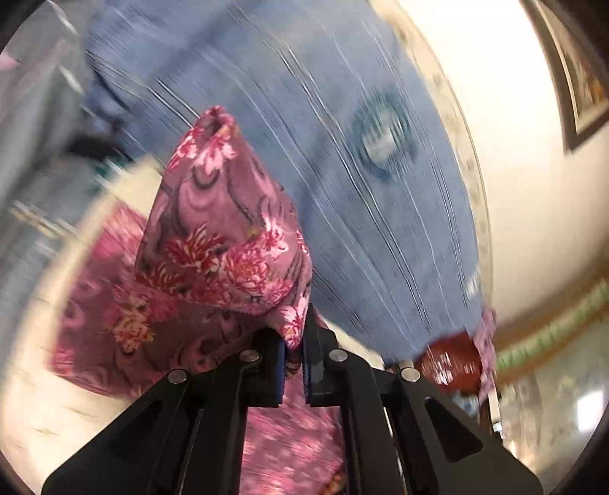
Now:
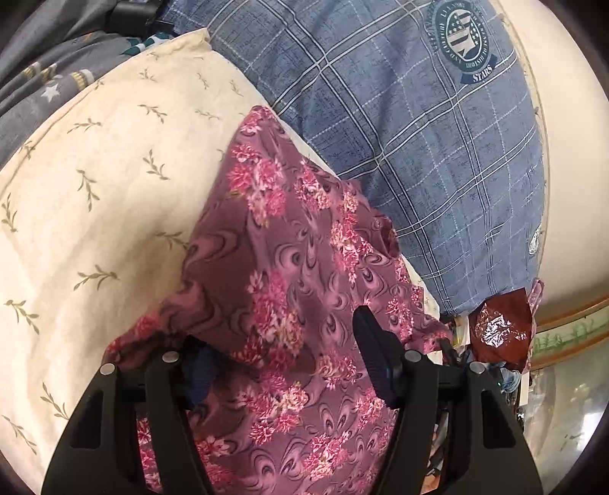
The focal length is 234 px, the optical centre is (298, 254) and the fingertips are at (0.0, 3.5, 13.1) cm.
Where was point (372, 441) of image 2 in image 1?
[315, 473]
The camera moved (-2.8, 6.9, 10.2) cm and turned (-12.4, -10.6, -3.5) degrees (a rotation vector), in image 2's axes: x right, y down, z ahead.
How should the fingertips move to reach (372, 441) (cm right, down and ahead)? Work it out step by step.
In image 1: (315, 473)
Lens distortion: too large to triangulate
Estimated depth: about 19.0 cm
Right of the camera: about 8.3 cm
Down from the camera: about 20.9 cm
Offset = (right, down, depth) - fingertips = (8.3, 20.9, 19.0) - (0.0, 3.5, 13.1) = (8.3, 17.4, 5.9) cm
Between the fingers? no
